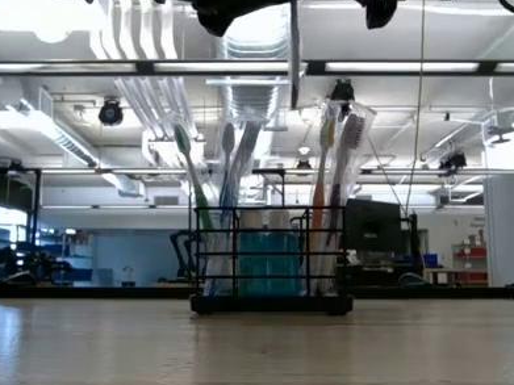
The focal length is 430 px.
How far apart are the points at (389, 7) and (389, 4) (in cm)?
0.3
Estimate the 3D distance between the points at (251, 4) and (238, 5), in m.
0.01
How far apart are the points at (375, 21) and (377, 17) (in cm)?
1.1
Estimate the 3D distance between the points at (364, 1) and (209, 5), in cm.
15.3
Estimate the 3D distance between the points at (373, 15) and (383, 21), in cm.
1.7
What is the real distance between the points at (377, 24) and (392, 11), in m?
0.02
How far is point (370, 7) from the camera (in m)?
0.47
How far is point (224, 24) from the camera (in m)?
0.47
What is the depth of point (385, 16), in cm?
44.2
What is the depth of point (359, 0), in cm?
41.8
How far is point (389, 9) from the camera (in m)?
0.44
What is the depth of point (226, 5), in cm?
42.4
